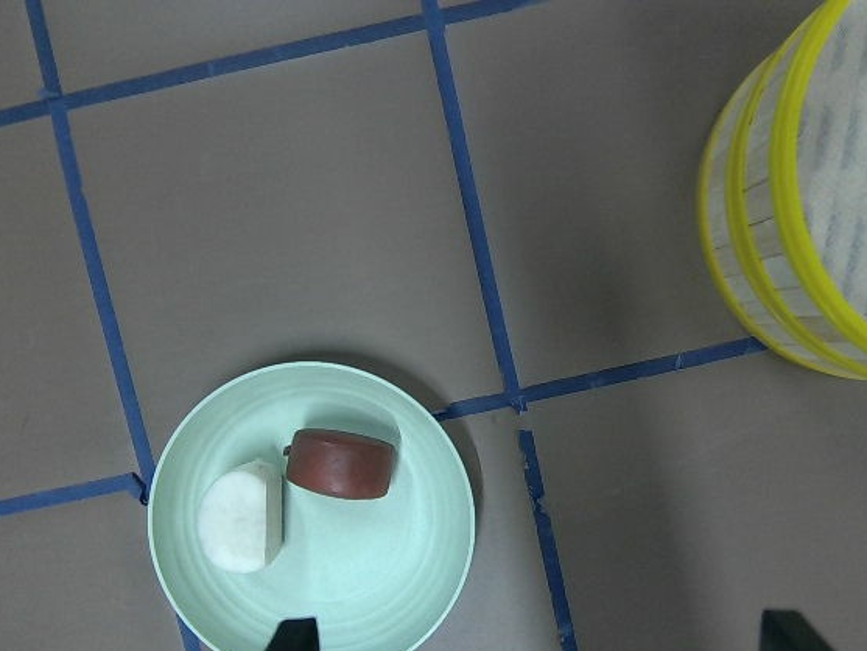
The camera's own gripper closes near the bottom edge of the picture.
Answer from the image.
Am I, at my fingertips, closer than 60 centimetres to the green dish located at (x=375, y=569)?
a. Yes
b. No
a
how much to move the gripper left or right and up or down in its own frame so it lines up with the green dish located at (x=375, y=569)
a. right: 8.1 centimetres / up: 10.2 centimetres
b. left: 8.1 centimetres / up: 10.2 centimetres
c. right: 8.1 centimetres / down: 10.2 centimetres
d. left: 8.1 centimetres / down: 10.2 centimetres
d
